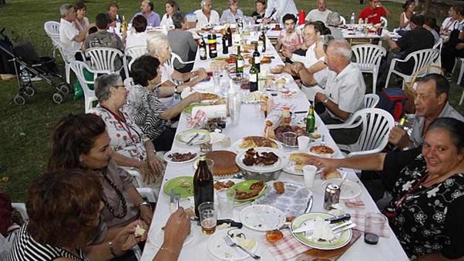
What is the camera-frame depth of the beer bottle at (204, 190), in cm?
200.2
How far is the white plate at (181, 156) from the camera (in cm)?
261.7
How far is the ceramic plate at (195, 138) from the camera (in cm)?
293.0
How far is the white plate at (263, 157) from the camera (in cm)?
237.1
